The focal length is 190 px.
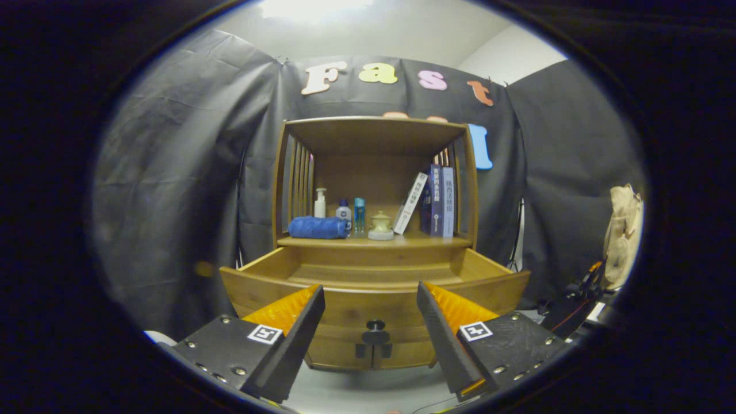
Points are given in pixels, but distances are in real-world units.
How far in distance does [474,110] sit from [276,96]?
1193mm

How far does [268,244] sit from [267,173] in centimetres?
39.1

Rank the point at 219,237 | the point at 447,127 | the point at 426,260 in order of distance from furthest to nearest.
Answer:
the point at 219,237
the point at 426,260
the point at 447,127

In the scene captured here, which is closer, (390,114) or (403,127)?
(403,127)

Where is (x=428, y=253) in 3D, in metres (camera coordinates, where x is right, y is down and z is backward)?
(0.181, 0.141, -0.571)

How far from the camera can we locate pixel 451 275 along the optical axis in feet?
1.645

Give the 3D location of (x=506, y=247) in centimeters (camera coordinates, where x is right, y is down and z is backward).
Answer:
(78.9, 22.1, -88.8)

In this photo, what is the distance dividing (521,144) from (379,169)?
0.995m

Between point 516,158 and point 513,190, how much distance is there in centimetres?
23.2

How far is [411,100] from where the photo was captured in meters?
0.843

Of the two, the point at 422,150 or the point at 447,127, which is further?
the point at 422,150

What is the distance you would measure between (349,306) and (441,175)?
1.742 ft

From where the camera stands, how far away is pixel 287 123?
450mm

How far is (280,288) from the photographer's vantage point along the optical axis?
0.230 metres

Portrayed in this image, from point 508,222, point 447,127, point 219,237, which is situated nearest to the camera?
point 447,127

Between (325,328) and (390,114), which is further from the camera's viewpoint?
(390,114)

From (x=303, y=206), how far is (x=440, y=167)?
53.2cm

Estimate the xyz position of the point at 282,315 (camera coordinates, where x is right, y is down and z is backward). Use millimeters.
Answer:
(-55, 71, -90)

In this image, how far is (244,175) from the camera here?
74.8 cm

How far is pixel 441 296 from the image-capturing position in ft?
0.388

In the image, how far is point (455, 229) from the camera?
1.889 feet

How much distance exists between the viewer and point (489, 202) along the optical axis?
0.860 m

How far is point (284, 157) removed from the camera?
0.480 metres
